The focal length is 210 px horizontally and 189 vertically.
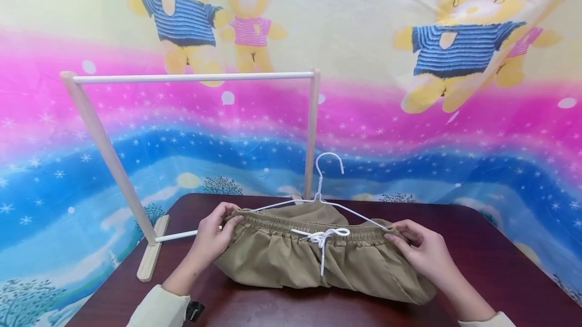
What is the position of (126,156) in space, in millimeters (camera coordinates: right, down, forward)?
(-396, -19, 527)

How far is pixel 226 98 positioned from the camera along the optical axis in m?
0.559

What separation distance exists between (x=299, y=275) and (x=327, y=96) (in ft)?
1.461

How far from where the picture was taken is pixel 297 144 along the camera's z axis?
636mm

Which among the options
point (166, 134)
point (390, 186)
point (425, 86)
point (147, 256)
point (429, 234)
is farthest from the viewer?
point (390, 186)

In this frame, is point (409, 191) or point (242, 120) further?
point (409, 191)

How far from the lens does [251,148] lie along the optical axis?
0.647m

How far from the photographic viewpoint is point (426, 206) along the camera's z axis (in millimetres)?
822

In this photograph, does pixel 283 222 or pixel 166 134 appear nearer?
pixel 283 222

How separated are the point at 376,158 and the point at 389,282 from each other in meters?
0.333

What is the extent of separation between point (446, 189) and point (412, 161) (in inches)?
6.24

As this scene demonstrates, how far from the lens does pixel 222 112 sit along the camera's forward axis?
0.567 metres

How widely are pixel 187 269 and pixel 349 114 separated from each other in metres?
0.489

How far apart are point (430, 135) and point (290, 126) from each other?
378 millimetres

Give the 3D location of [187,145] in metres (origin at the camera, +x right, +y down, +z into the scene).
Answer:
(-0.312, -0.062, 0.665)

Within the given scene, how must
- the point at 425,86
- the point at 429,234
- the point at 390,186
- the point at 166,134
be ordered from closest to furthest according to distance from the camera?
the point at 429,234 < the point at 425,86 < the point at 166,134 < the point at 390,186

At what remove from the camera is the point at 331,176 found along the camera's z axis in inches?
25.92

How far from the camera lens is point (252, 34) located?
48.8 centimetres

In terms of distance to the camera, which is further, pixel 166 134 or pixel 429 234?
pixel 166 134

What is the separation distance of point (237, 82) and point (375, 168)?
0.469 metres

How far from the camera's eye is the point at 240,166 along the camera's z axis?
67.1 cm

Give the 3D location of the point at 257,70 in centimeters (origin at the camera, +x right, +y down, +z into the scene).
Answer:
(-7.6, -26.5, 54.4)

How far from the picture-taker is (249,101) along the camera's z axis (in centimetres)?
60.0
